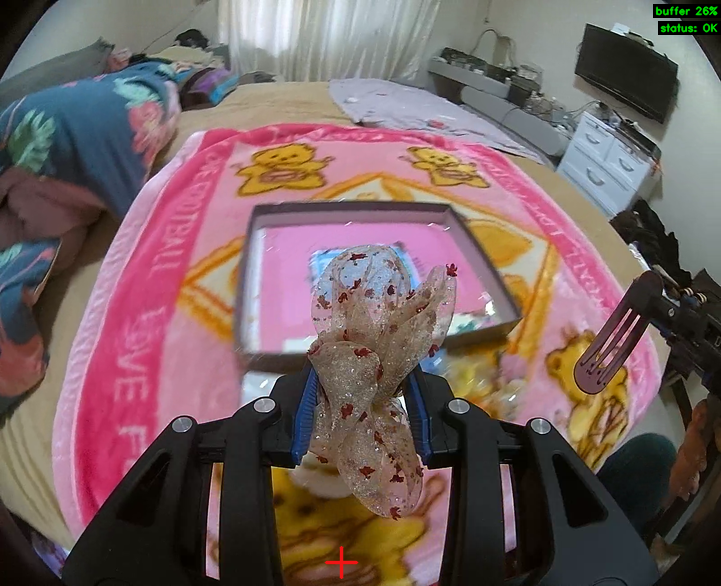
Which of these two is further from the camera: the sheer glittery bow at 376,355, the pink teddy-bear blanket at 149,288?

pink teddy-bear blanket

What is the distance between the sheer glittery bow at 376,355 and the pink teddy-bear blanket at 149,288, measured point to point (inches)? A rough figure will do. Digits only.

13

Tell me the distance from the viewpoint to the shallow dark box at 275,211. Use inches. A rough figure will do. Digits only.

14

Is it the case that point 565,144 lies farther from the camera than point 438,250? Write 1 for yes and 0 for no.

1

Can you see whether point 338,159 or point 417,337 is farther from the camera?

point 338,159

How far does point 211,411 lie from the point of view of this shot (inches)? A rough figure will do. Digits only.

8

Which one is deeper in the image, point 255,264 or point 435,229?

point 435,229

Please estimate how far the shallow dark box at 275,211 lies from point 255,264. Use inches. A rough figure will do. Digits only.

3

